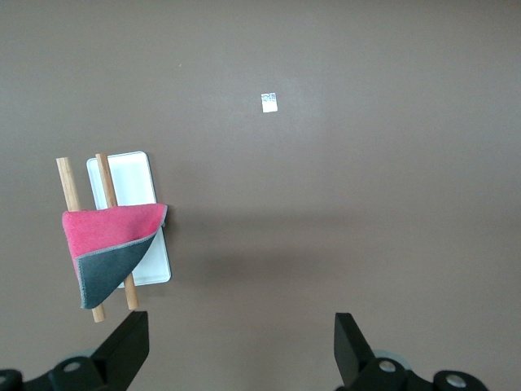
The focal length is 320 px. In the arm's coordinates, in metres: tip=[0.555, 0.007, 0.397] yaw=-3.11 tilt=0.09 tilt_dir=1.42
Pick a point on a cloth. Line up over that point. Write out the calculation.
Cloth: pixel (109, 240)
Where the gripper would land: (261, 193)
Gap right in the picture ≈ -0.218 m
Gap up in the picture ≈ -0.046 m
Picture right, in the arm's axes = (cos(yaw), sin(yaw)) = (cos(-3.11), sin(-3.11)) = (-1.000, -0.032)
Picture up, in the arm's axes = (-sin(yaw), cos(yaw)) = (0.032, -1.000)
Move = gap right × picture right + gap up × picture up = -0.218 × (-1.000, -0.032) + (-0.046) × (0.032, -1.000) = (0.217, 0.053) m
Target = tip + move = (0.555, 0.007) + (0.217, 0.053) = (0.772, 0.060) m
Length of the move = √(0.217² + 0.053²) = 0.223 m
Lined up before the move (within 0.02 m)? 0.223 ≥ 0.02, so no
